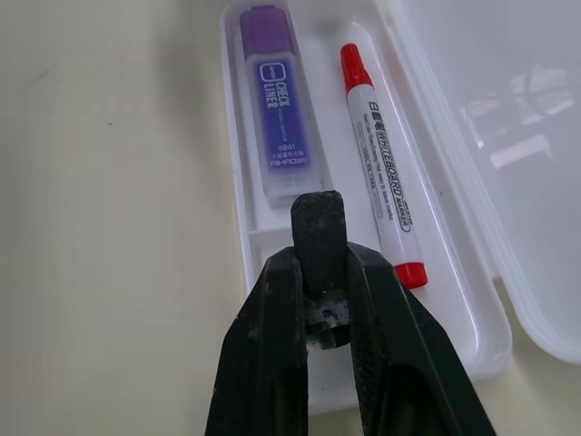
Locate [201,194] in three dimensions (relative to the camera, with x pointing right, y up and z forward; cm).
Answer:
(-3.8, 1.0, 16.4)

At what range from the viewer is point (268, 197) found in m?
0.155

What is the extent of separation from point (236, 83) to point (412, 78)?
9.1 cm

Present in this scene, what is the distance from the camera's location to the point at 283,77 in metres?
0.169

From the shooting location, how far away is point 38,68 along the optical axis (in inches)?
7.45

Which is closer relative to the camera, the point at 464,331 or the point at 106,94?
the point at 464,331

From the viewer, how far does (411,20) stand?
0.203m

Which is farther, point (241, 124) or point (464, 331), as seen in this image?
point (241, 124)

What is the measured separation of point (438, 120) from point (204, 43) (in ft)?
0.434

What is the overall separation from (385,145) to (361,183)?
2.0cm

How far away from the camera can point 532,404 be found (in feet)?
0.436

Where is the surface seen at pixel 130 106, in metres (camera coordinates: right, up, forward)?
(-0.079, 0.057, 0.181)

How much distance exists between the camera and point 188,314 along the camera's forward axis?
0.469 ft

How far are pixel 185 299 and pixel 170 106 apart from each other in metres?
0.099

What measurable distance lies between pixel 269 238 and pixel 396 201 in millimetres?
56

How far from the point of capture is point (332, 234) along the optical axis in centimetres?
9.3

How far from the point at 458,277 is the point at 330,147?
3.15 inches

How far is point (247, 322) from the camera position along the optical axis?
71 millimetres

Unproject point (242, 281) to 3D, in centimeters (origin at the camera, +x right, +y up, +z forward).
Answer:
(-1.8, -2.6, 14.9)

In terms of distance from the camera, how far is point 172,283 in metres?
0.148
